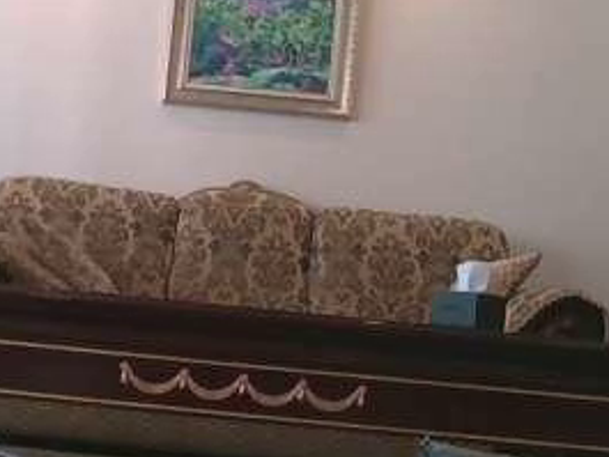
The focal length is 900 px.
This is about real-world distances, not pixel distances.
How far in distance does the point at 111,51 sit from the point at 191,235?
3.068ft

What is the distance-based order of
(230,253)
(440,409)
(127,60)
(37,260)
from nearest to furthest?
(440,409) < (37,260) < (230,253) < (127,60)

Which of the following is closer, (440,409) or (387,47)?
(440,409)

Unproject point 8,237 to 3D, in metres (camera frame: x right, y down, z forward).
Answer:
(-1.002, 0.030, 2.936)

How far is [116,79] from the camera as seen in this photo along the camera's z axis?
3809 millimetres

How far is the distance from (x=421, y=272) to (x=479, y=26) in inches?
46.04

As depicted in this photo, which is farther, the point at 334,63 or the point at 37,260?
the point at 334,63

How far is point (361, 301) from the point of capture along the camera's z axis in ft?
11.363

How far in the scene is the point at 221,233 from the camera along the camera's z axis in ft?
11.520

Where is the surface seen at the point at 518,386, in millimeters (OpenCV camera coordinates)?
(385, 293, 1722)

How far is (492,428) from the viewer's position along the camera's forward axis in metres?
1.712

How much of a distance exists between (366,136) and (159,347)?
2400 mm

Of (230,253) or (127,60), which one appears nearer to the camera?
(230,253)

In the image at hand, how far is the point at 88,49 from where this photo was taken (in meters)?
3.807

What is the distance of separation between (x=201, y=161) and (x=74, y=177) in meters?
0.543

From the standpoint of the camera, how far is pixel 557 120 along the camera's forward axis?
3.995 meters

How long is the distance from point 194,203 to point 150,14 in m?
0.900

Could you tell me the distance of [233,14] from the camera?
3888 mm

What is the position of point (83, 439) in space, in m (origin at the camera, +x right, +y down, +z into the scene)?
(-0.703, 0.676, 2.783)

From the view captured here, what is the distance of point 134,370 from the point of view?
5.363ft

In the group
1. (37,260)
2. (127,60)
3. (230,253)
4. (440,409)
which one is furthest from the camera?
(127,60)

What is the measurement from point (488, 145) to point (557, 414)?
234.3 centimetres

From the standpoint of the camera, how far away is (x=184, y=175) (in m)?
3.806
